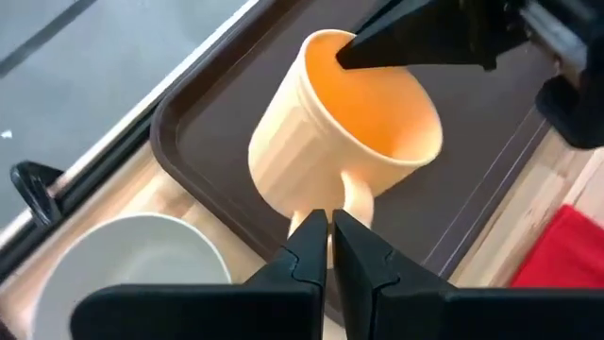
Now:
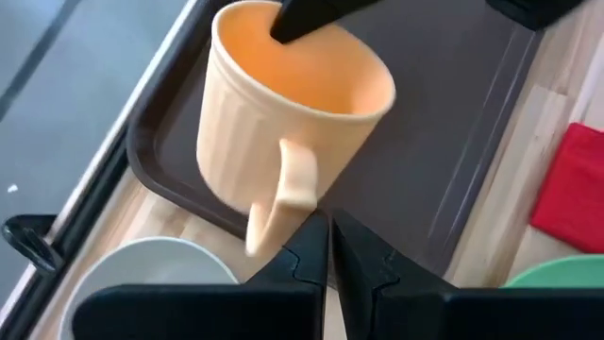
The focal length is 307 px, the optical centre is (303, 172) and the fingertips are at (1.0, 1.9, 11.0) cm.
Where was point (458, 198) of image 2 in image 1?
[448, 250]
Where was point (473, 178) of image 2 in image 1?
[466, 234]
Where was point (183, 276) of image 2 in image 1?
[173, 257]
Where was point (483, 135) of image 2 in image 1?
[483, 198]
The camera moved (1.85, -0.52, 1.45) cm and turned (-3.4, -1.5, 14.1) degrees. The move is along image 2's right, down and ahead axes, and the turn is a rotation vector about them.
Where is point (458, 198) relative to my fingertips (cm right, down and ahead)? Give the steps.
Match in image 1: (448, 250)
Lens distortion: small
Without the rotation = (448, 250) rotated by (3.4, 1.5, -14.1) degrees = (469, 193)
Shift in x = 469 - 458 = 11 px
Pixels from centre = 469 - 303 = 166 px
Depth = (focal length * move right - pixels from centre * move ahead) / shift = (307 * 1.85 - 166 * 1.45) / 11 = (567.95 - 240.7) / 11 = 327.25 / 11 = 29.8 cm
Right of the camera = (x - centre x) * depth / focal length = (458 - 303) * 29.8 / 307 = 15.0 cm
Down from the camera = (y - centre y) * depth / focal length = (198 - 172) * 29.8 / 307 = 2.5 cm
Offset = (right, down, depth) - fingertips = (15.0, 2.5, 29.8) - (1.0, 1.9, 11.0) = (14.0, 0.6, 18.8) cm
If I closed now, would that point be between the fingertips? no
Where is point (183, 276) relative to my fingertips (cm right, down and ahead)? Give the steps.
Match in image 1: (173, 257)
Lens distortion: small
Without the rotation = (173, 257) rotated by (3.4, 1.5, -14.1) degrees = (206, 264)
Shift in x = 206 - 183 = 23 px
Pixels from centre = 206 - 303 = -97 px
Depth = (focal length * move right - pixels from centre * move ahead) / shift = (307 * 1.85 - (-97) * 1.45) / 23 = (567.95 - (-140.65)) / 23 = 708.6 / 23 = 30.8 cm
Right of the camera ≈ -12.2 cm
Down from the camera ≈ 10.5 cm
Offset = (right, down, depth) - fingertips = (-12.2, 10.5, 30.8) - (1.0, 1.9, 11.0) = (-13.2, 8.6, 19.8) cm
If I closed now, would that point be between the fingertips? no
